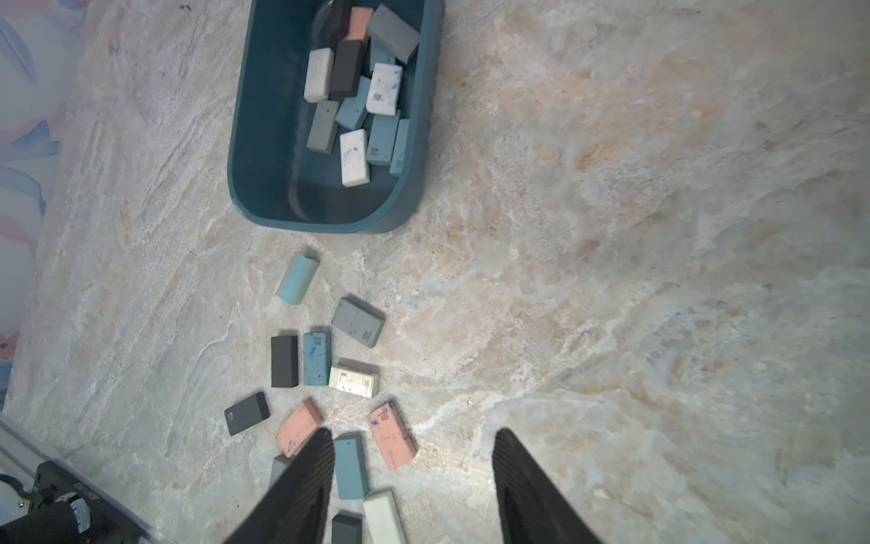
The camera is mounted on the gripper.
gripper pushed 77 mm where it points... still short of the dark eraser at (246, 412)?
yes
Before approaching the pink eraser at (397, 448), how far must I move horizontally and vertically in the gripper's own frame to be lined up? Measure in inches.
0.6 in left; 5.5 in down
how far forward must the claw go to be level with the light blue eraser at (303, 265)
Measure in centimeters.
roughly 19.5 cm
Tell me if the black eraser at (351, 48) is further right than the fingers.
no
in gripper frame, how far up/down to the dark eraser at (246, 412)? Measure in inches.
6.3 in down
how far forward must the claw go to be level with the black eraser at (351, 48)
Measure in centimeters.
roughly 26.8 cm
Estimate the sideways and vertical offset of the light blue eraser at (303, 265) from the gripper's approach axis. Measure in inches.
4.2 in left; 1.4 in down
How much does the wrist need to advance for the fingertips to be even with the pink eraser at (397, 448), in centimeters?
roughly 9.8 cm
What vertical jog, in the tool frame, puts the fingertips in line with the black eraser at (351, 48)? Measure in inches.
5.2 in up
